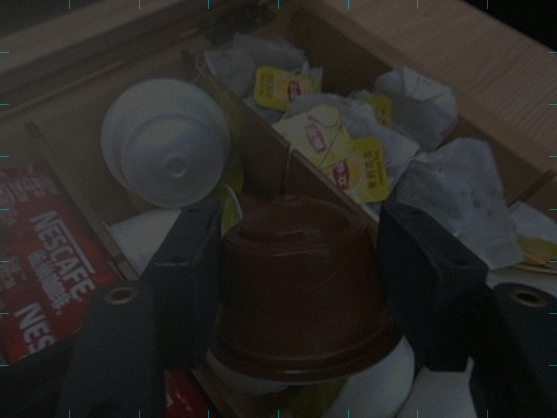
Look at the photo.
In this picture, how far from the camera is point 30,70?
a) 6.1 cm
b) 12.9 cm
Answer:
b)
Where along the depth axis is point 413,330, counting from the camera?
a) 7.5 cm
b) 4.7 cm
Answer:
a)
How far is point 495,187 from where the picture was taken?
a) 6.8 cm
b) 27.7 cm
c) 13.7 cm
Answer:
c)
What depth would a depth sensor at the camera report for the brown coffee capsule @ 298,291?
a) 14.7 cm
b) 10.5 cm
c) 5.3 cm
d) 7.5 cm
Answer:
d)
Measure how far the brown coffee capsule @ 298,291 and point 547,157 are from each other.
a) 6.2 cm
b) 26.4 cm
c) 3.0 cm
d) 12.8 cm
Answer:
d)
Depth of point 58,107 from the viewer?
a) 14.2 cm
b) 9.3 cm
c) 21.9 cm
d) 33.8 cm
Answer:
a)
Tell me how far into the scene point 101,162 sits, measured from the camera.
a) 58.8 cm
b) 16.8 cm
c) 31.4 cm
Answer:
b)
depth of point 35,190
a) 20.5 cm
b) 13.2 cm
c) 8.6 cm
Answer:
b)
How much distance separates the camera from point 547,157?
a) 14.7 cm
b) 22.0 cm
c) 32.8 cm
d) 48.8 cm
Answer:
a)
